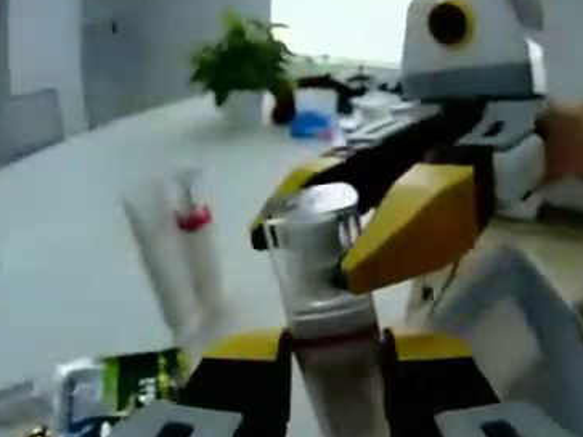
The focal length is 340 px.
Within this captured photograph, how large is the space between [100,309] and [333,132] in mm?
792

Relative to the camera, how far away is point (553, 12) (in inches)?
53.56

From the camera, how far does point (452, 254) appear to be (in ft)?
0.305

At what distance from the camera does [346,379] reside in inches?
3.95

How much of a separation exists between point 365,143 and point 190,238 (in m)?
0.235

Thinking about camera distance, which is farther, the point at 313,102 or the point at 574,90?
the point at 574,90

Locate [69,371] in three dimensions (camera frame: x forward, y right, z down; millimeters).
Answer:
(290, -246, 174)

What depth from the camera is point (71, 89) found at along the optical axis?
2.309 meters

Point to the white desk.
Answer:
(4,269)

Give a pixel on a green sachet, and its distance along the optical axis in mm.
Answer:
(138, 376), 299 mm

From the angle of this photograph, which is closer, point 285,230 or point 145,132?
point 285,230

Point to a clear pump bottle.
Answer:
[325, 323]

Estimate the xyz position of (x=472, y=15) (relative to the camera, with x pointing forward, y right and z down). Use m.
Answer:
(0.129, 0.088, -0.099)

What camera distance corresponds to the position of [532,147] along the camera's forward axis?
103 mm

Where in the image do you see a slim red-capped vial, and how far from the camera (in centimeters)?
(196, 220), 32.7 centimeters

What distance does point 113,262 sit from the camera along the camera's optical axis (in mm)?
465

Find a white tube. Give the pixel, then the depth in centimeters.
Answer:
[175,253], 31.4 centimeters

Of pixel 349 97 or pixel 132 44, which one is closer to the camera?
pixel 349 97

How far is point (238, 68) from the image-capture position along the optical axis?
0.924m

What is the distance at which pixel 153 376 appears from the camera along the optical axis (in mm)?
301

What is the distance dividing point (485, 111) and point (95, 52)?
3.639 m

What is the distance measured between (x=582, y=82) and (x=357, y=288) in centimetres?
249.8
